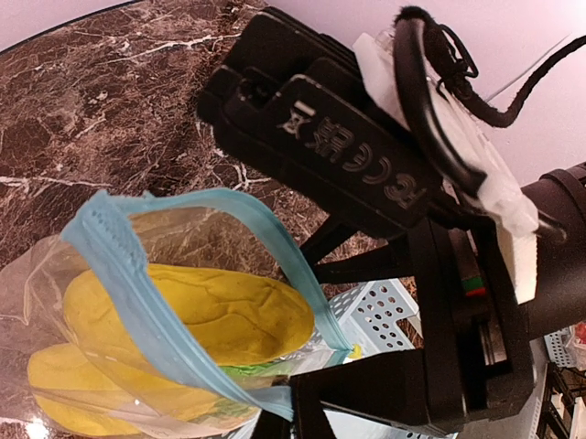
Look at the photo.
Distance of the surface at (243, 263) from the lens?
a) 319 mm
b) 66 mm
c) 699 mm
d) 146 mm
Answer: a
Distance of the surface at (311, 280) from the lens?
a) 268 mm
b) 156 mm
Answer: b
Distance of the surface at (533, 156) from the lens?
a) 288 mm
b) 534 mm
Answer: b
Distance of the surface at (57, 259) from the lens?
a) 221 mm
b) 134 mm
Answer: a
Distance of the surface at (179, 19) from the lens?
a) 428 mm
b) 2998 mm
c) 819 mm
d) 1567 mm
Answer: a
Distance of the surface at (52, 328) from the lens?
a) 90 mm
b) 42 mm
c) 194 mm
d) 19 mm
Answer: c
